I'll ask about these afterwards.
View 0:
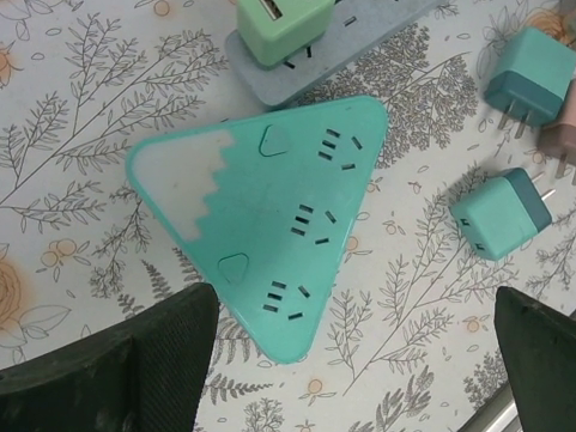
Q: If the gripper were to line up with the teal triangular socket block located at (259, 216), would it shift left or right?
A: Left
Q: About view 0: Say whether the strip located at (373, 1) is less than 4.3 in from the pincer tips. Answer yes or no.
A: No
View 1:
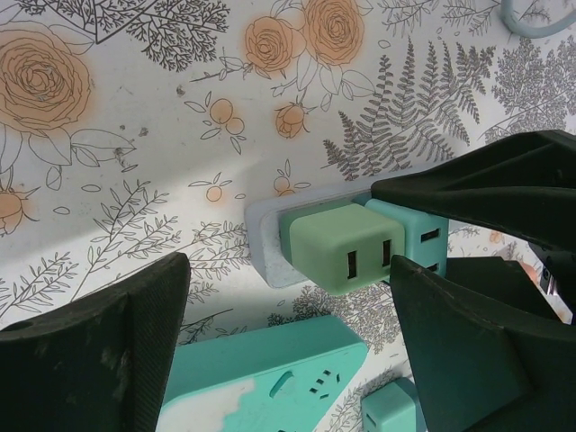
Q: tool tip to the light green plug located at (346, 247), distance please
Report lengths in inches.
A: 1.0 in
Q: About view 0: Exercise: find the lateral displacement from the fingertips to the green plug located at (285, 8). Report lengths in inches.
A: Left 1.2 in
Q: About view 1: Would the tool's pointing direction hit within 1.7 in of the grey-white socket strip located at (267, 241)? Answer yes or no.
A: Yes
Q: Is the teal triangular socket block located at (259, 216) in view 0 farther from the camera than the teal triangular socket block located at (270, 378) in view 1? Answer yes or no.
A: Yes
